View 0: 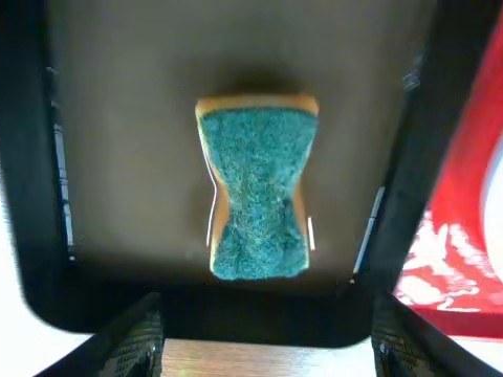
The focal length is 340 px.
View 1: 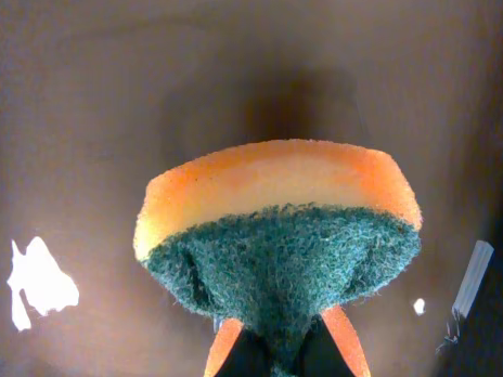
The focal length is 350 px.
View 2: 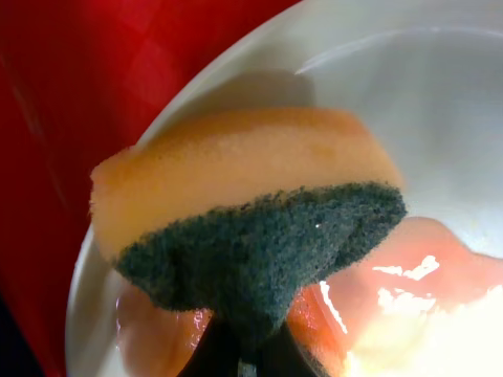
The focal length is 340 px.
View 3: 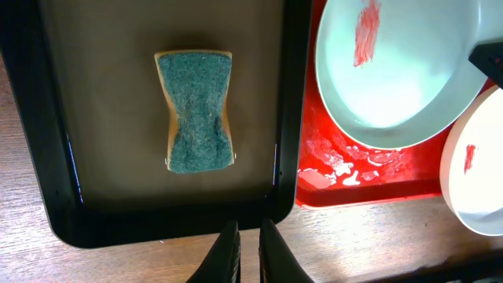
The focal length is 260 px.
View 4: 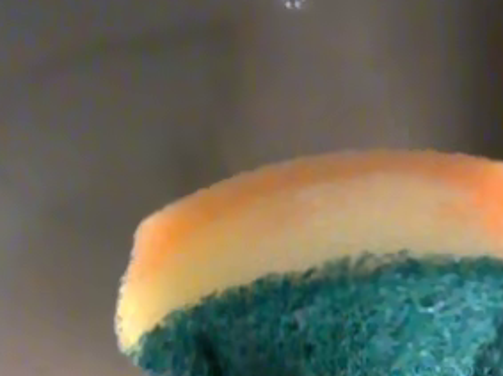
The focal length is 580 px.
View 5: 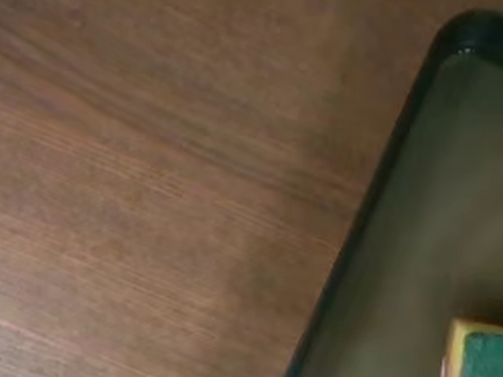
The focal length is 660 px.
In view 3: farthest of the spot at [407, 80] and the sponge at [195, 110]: the spot at [407, 80]
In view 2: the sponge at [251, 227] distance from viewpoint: 2.6 inches
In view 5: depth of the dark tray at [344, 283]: 12.4 inches
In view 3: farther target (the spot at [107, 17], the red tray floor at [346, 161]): the red tray floor at [346, 161]
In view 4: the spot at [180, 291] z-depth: 2.8 inches
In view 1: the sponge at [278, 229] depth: 2.6 inches
